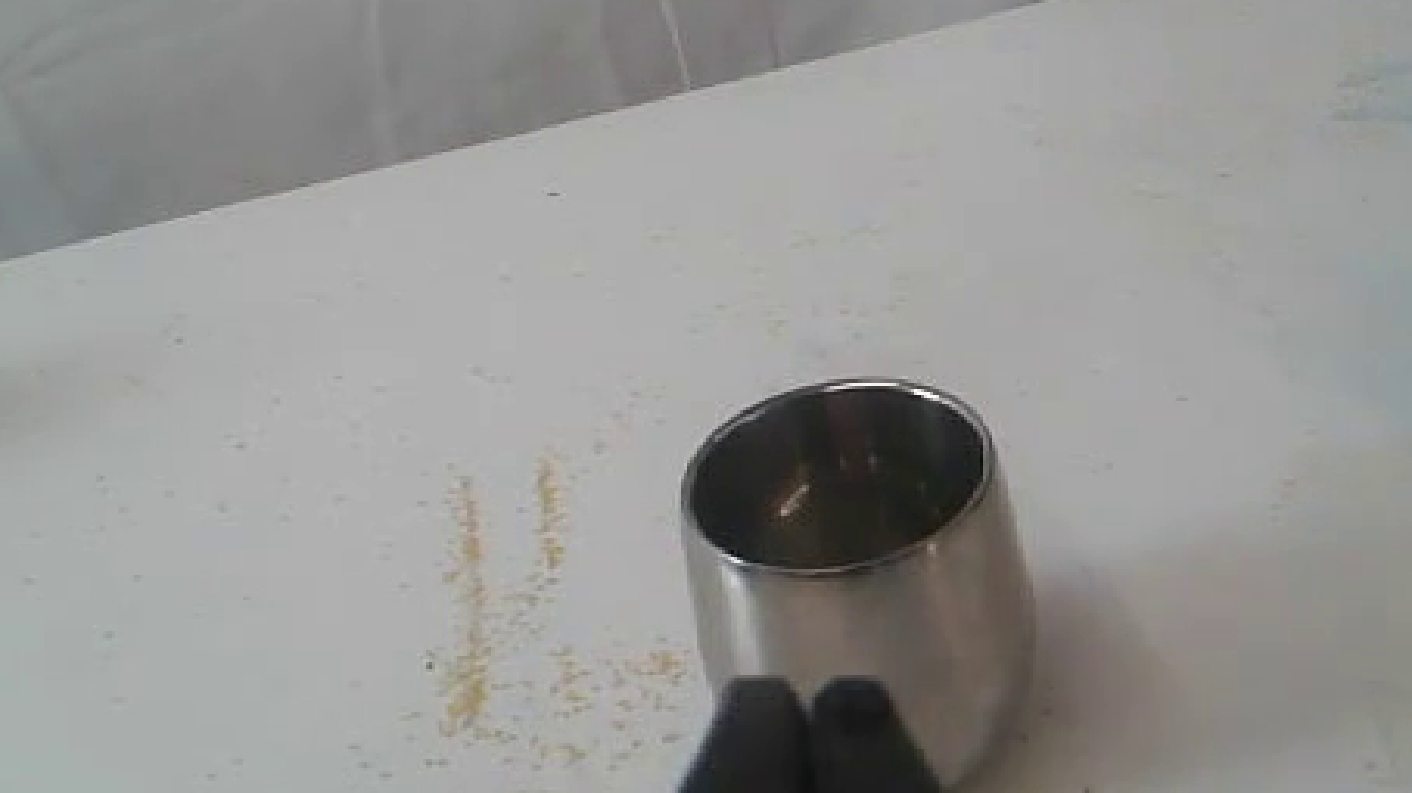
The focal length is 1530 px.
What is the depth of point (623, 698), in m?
0.38
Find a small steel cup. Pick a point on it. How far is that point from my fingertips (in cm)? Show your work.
Where the fingertips would meet: pixel (807, 791), depth ≈ 12.0 cm
Small steel cup: pixel (847, 527), depth ≈ 35.2 cm
Ahead = object depth - fingertip depth = 35.2 - 12.0 = 23.2 cm
Right of the fingertips ≈ 1.2 cm
Down from the fingertips ≈ 0.1 cm
Distance = √(ahead² + right² + down²) = √(23.2² + 1.2² + 0.1²) = 23.2 cm
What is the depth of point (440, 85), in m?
0.78
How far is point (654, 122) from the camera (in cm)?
69.8
